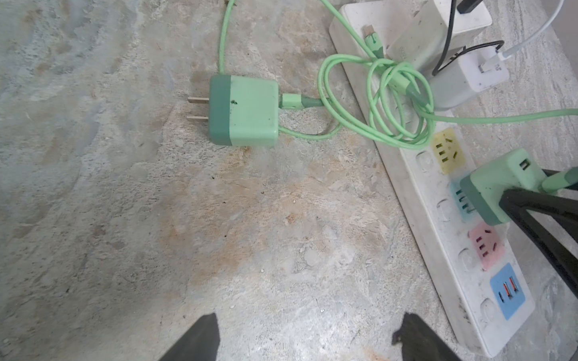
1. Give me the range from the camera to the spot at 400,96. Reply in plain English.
Roughly 8.8 inches.
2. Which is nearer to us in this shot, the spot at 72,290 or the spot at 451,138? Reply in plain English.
Closer: the spot at 72,290
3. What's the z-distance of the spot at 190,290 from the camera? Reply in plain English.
About 6.9 inches.
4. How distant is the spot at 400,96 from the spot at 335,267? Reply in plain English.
~5.8 inches
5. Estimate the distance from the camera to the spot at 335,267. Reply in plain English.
Its depth is about 8.2 inches.
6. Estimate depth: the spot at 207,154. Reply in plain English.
Looks like 7.6 inches.
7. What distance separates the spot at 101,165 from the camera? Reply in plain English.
Depth: 6.8 inches.
